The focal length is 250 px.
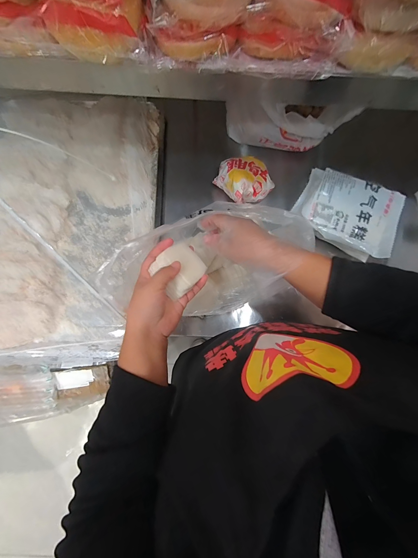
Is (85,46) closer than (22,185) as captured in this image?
Yes

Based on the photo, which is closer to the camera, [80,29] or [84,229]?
[80,29]

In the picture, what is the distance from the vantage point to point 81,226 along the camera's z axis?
537 mm

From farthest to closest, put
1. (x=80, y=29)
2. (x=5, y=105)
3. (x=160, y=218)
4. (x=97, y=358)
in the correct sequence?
(x=5, y=105) → (x=160, y=218) → (x=97, y=358) → (x=80, y=29)

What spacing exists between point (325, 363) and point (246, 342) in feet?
0.372

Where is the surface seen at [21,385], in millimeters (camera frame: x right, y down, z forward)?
(-437, 249, 577)

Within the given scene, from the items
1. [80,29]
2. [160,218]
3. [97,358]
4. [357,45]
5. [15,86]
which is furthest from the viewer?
[160,218]

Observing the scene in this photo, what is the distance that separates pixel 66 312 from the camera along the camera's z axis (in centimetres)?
49.6

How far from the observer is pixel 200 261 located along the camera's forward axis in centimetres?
36.4

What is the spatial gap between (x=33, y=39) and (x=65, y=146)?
33.7cm

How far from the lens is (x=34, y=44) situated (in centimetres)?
25.0

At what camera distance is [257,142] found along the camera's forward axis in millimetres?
555

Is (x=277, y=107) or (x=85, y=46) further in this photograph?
(x=277, y=107)

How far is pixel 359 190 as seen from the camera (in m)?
0.488

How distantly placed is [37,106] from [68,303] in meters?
0.458

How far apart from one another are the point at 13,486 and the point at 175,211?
1485mm

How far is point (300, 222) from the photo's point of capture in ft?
1.196

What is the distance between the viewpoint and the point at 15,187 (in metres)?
0.501

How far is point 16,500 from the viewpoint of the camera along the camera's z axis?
44.67 inches

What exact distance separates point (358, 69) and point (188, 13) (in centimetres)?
19.5

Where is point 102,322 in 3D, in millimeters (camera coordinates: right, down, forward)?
(-215, 88, 499)

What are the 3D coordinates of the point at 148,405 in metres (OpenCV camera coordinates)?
(-0.065, 0.136, 0.267)

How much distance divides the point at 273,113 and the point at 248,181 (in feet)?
0.495
